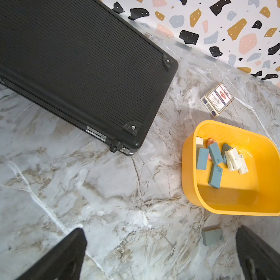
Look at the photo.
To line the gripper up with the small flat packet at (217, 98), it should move 0.14 metres to the right and 0.01 metres up.
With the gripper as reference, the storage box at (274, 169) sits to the right.
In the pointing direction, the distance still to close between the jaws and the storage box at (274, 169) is 0.24 metres.
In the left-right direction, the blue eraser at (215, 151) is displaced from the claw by 0.12 metres to the right.
